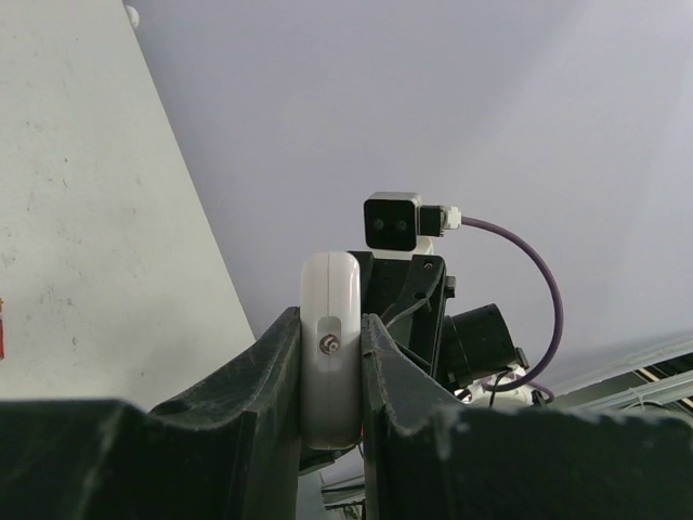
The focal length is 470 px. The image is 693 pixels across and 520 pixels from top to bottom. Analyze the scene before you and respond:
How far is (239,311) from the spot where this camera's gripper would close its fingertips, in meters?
0.651

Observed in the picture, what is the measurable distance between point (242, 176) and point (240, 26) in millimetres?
252

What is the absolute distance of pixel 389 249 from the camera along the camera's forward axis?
37.3cm

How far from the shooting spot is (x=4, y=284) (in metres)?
0.335

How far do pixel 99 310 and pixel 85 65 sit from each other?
0.316m

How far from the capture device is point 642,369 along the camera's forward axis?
3.078 feet

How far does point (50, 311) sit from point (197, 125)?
21.01 inches

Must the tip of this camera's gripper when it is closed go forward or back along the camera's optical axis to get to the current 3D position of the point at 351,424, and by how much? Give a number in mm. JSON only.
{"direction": "back", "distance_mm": 30}

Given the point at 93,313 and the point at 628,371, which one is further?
the point at 628,371

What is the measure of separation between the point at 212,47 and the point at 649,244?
2.835 feet

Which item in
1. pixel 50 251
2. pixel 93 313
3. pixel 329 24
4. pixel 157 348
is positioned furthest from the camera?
pixel 329 24

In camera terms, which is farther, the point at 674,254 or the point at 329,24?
the point at 674,254

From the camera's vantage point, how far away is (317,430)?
119 millimetres

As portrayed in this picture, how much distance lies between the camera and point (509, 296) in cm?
87.6

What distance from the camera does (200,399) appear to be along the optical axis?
7.8 cm

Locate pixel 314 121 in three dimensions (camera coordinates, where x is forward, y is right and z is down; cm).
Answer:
(81.7, -5.5, -23.9)

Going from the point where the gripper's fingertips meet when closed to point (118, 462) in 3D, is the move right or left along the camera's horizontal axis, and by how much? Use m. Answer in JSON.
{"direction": "left", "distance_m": 0.016}

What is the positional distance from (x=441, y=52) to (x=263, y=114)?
32.2 cm

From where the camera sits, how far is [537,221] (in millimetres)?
850

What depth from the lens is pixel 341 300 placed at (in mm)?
127

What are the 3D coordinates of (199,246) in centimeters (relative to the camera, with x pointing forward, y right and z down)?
(70.5, -22.0, -2.0)

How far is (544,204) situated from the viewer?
84.6cm

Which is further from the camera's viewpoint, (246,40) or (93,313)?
(246,40)

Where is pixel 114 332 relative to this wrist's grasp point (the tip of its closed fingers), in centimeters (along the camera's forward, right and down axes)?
(28.9, -21.4, 4.9)

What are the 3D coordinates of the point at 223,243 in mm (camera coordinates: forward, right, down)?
(848, -221, -30)

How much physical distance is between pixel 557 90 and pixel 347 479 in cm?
81.1

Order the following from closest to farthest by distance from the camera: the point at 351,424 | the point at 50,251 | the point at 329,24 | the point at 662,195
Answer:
1. the point at 351,424
2. the point at 50,251
3. the point at 329,24
4. the point at 662,195
